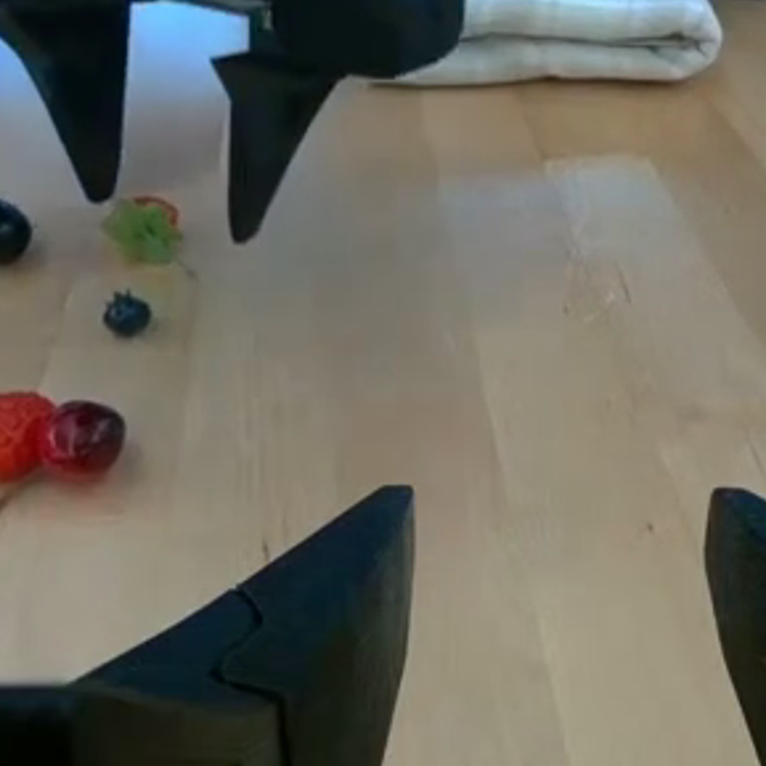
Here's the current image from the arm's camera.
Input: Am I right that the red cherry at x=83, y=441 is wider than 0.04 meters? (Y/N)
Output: N.
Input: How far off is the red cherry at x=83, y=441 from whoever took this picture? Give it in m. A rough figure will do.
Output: 0.23
